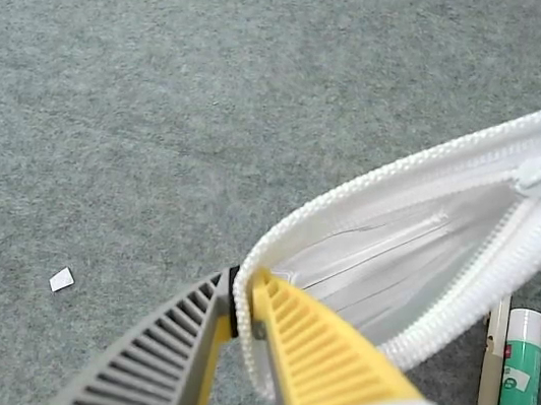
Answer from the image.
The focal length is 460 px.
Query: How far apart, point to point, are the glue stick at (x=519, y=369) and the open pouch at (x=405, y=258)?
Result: 0.191 metres
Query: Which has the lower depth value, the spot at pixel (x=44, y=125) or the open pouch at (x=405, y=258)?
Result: The open pouch at (x=405, y=258)
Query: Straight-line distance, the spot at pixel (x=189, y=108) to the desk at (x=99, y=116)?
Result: 0.073 metres
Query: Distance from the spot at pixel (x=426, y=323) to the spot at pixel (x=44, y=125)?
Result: 0.340 metres
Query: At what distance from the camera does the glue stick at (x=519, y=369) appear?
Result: 0.282 metres
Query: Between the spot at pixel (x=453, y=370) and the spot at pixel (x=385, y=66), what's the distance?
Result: 0.251 metres
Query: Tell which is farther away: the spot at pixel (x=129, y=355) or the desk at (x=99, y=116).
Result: The desk at (x=99, y=116)
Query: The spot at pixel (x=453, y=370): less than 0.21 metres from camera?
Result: No
